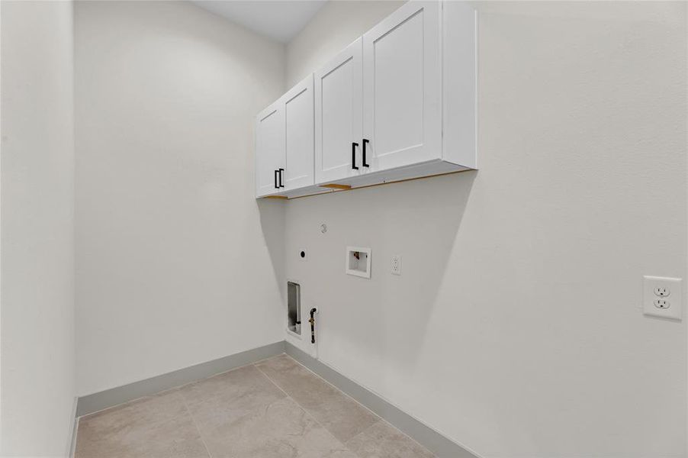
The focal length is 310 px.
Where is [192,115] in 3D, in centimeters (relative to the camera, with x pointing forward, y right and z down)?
(247, -119, -89)

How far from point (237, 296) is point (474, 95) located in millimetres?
2311

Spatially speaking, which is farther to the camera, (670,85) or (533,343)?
(533,343)

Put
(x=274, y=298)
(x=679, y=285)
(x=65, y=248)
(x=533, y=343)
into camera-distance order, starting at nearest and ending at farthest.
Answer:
(x=679, y=285), (x=533, y=343), (x=65, y=248), (x=274, y=298)

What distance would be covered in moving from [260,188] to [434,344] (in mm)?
1832

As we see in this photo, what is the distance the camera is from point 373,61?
1602mm

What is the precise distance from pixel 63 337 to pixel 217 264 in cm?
118

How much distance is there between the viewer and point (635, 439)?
41.8 inches

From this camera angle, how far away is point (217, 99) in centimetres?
258

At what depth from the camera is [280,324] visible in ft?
9.75

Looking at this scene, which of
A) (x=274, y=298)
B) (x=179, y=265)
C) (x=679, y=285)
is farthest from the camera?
(x=274, y=298)

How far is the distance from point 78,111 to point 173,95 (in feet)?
1.99

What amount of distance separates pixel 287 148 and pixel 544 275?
1792 mm

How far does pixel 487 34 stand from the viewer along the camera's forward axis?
1.44 meters

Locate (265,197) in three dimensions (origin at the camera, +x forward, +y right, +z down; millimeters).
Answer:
(2766, -696, -279)

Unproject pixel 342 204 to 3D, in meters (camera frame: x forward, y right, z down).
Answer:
(2.30, -0.01, -0.18)

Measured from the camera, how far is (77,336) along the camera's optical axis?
204 cm

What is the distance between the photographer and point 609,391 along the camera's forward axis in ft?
3.65

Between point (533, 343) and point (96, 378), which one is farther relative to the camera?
point (96, 378)

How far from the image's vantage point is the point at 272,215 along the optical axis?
2920 millimetres

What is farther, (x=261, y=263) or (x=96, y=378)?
(x=261, y=263)

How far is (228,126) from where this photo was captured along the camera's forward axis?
104 inches

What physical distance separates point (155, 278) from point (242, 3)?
221cm
